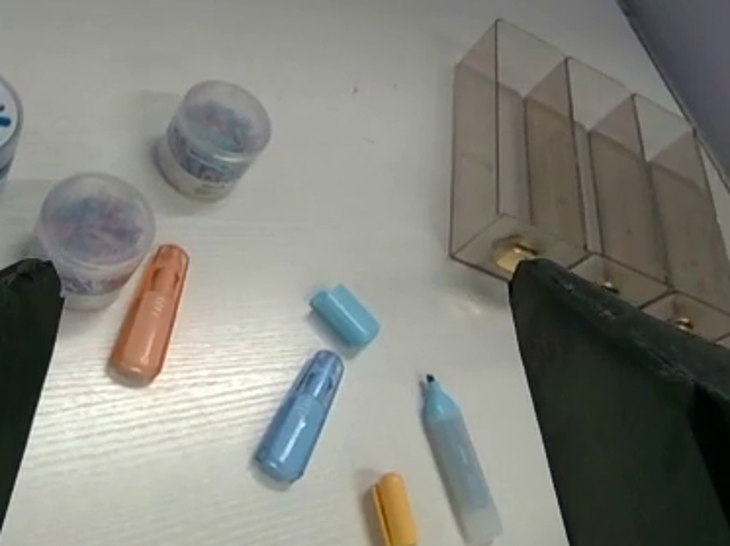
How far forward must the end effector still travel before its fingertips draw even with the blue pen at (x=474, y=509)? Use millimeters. The remaining forward travel before the fingers are even with the blue pen at (x=474, y=509) is 59 mm.
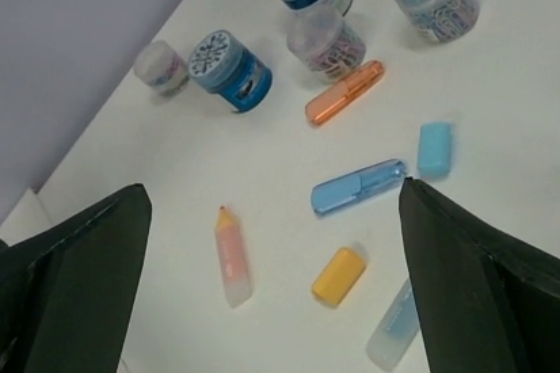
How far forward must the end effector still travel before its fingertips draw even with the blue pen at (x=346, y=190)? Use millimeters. The remaining forward travel before the fingers are even with the blue pen at (x=346, y=190) is 157 mm.
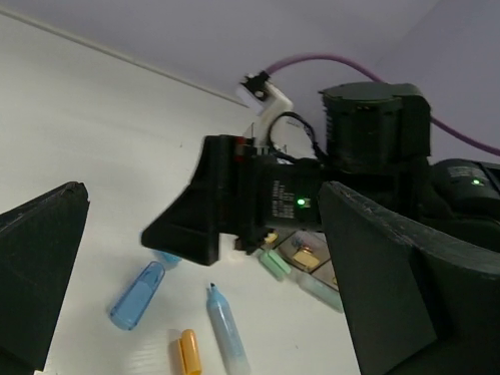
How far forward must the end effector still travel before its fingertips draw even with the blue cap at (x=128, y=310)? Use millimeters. The remaining forward travel before the fingers are even with the blue cap at (x=128, y=310) is 28 mm.
